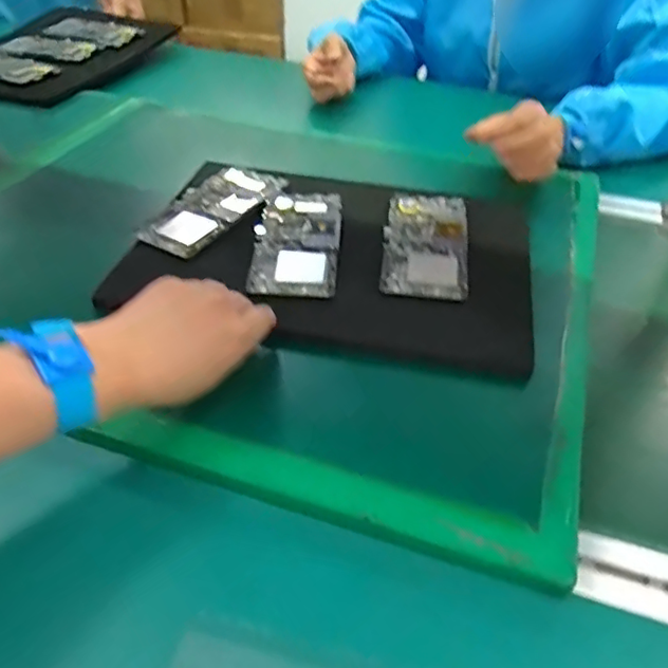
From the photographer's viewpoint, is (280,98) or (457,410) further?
(280,98)

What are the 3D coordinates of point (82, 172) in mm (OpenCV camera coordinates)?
(-277, -178, 677)

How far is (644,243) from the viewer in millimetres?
650

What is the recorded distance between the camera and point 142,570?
13.84 inches

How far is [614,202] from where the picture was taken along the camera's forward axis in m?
0.65

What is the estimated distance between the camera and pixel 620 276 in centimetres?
66.8

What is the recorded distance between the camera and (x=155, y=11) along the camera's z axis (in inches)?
55.91

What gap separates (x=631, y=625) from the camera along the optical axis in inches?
12.95

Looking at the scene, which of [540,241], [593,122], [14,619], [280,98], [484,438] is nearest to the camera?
[14,619]

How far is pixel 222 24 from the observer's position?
1479 mm

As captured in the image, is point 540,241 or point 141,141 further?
point 141,141

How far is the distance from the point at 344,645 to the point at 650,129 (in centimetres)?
63.3

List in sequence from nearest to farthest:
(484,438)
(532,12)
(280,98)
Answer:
(484,438) < (532,12) < (280,98)

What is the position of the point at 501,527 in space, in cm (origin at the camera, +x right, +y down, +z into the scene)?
(9.8, 11.3, 35.8)

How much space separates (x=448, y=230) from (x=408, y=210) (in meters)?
0.05

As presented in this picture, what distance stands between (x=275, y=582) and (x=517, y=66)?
2.576ft

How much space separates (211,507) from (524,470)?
0.643 ft

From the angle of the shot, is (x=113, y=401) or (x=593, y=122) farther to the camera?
(x=593, y=122)

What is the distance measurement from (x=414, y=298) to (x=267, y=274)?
0.403 feet

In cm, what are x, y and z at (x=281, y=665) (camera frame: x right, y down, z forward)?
(-2.7, 17.1, 31.7)

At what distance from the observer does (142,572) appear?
1.152 feet

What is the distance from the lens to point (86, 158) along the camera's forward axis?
695 mm

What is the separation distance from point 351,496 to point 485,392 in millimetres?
130
